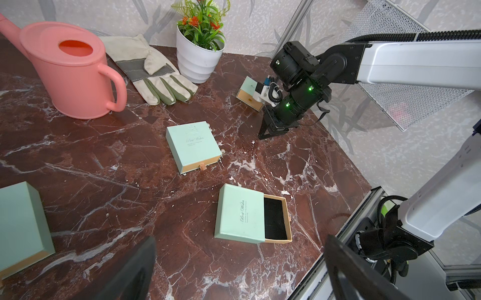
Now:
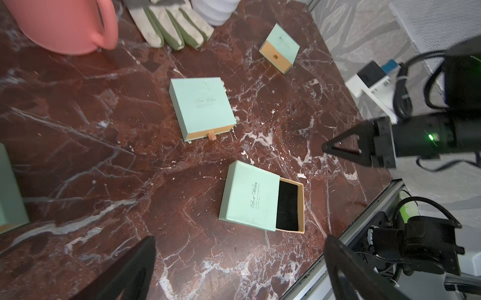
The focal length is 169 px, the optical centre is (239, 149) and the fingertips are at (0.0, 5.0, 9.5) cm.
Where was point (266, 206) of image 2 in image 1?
[254, 219]
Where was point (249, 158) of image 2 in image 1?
[236, 182]
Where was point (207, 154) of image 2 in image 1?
[199, 182]
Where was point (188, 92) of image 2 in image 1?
[180, 135]
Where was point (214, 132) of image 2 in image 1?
[204, 164]
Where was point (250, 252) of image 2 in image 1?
[246, 266]
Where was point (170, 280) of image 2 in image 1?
[175, 297]
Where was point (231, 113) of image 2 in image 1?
[217, 147]
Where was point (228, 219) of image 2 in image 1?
[221, 233]
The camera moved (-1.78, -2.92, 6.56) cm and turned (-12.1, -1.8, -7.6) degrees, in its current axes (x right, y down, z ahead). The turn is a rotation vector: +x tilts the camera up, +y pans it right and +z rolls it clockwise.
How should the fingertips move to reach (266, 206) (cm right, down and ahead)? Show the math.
Same point in image 1: (254, 219)
Lens distortion: small
Without the rotation = (254, 219) rotated by (12.1, 1.8, 7.6) degrees = (252, 182)
Parallax in y = 182 - 206 = -24 px
Pixels from centre = 182 - 149 = 33 px
Depth = (focal length · move down - pixels from centre · move ahead) / parallax = (169 · (-2.92) - 33 · 6.56) / (-24) = (-493.48 - 216.48) / (-24) = -709.96 / (-24) = 29.6 cm
Right of the camera ≈ 4.7 cm
Down from the camera ≈ 9.3 cm
From the fingertips = (right, down, depth) - fingertips = (4.7, 9.3, 29.6) - (0.0, 5.0, 9.5) = (4.7, 4.3, 20.1) cm
Would the fingertips close on that exact spot? no
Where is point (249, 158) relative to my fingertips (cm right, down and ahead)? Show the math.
Same point in image 1: (236, 182)
Lens distortion: small, but non-square pixels can throw off triangulation
Depth by eye ≈ 34.2 cm
Right of the camera = (x - centre x) · depth / focal length = (249 - 239) · 34.2 / 169 = 2.0 cm
Down from the camera = (y - centre y) · depth / focal length = (158 - 149) · 34.2 / 169 = 1.8 cm
From the fingertips = (right, down, depth) - fingertips = (2.0, 1.8, 34.2) - (0.0, 5.0, 9.5) = (2.0, -3.2, 24.7) cm
Would the fingertips close on that exact spot? no
